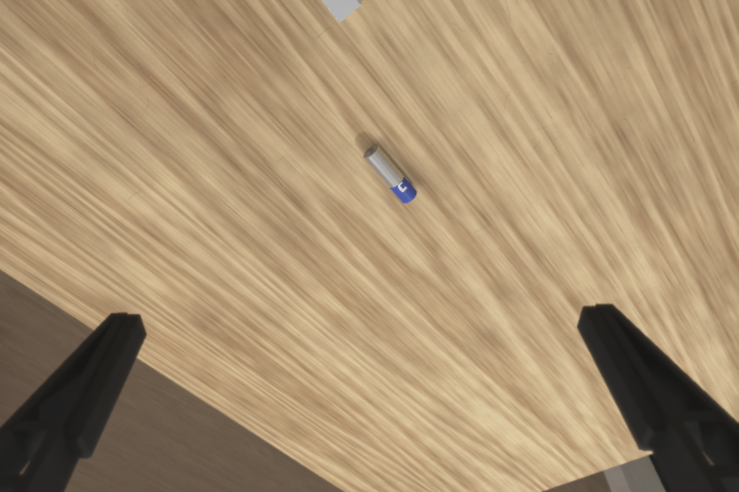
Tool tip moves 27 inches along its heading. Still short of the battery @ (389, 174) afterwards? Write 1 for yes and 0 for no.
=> 0
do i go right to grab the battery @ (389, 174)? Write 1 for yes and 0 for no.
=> 1
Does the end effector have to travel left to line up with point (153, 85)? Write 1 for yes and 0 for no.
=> 1
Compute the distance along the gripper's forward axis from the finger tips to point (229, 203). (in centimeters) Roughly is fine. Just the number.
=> 30
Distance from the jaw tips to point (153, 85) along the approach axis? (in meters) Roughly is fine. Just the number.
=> 0.29
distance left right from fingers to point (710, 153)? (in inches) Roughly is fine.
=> right: 10
